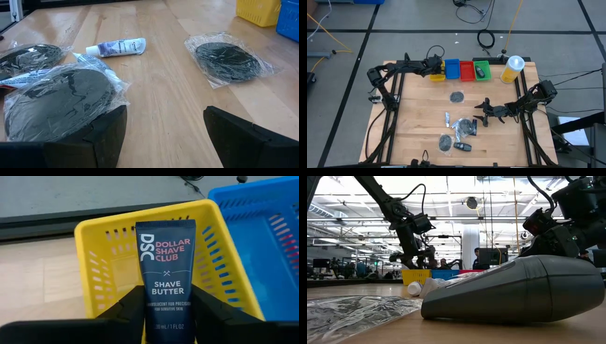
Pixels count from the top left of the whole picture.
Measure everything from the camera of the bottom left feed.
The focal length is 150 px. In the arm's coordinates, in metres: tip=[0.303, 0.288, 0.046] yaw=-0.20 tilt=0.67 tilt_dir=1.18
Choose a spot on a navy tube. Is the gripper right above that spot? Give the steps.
Navy tube: pixel (164, 273)
Where the gripper would land: (164, 288)
Gap right in the image ~ -0.006 m
Gap up in the image ~ 0.005 m
Image right, in the arm's axes = (cos(yaw), sin(yaw)) = (cos(-0.20), sin(-0.20)) = (0.980, -0.199)
Image up, in the arm's axes = (-sin(yaw), cos(yaw)) = (0.199, 0.980)
Move = gap right * image right + gap up * image up = -0.006 * (0.980, -0.199) + 0.005 * (0.199, 0.980) = (-0.005, 0.006) m
Goal = tip + move = (0.303, 0.288) + (-0.005, 0.006) = (0.298, 0.294) m
Distance to move = sqrt((-0.005)**2 + 0.006**2) = 0.008 m
Lined up (within 0.02 m)? 0.008 < 0.02, so yes
